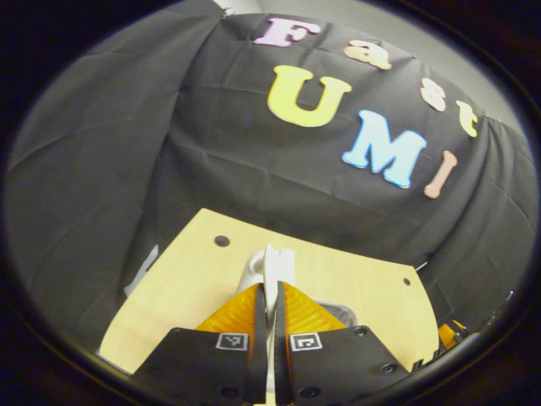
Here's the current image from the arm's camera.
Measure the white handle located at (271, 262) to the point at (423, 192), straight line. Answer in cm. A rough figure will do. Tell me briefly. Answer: I get 105 centimeters.
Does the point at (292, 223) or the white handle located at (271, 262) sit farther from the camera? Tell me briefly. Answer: That would be the point at (292, 223).
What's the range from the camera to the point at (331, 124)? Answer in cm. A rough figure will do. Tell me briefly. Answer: Around 73 centimeters.
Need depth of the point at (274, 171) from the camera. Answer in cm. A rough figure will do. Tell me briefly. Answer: Somewhere near 87 centimeters.
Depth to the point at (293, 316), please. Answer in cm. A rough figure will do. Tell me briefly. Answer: Close to 9 centimeters.
